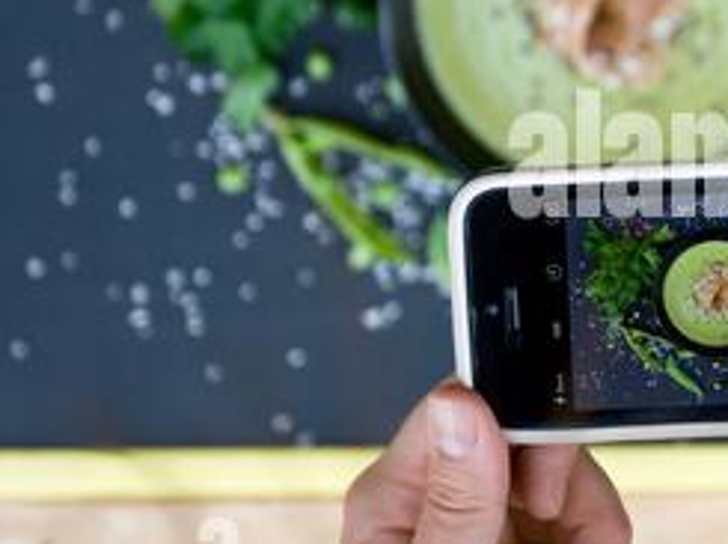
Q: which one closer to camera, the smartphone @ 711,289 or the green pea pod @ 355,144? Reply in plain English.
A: The nearer to the camera, of the smartphone @ 711,289 and the green pea pod @ 355,144, is the smartphone.
